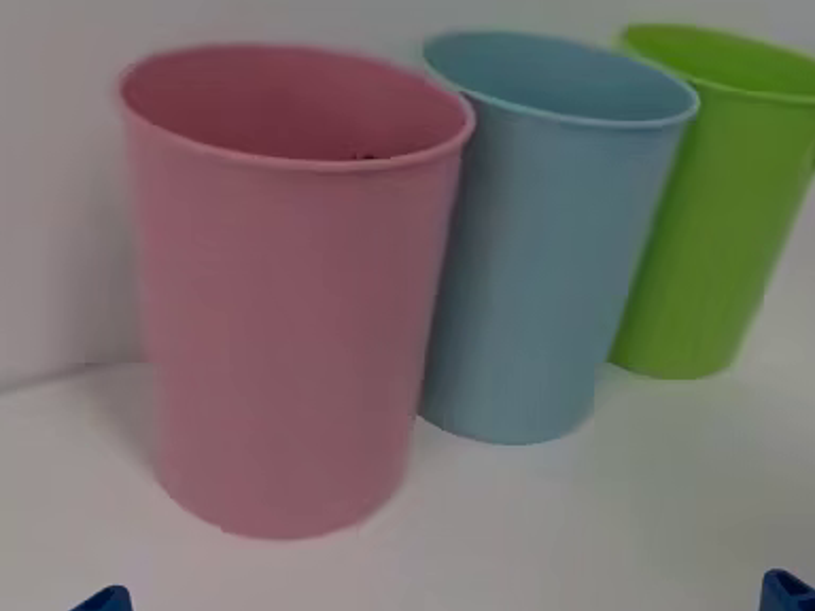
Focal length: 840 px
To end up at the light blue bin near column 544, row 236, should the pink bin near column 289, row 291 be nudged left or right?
right
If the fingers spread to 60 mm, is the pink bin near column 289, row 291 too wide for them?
yep
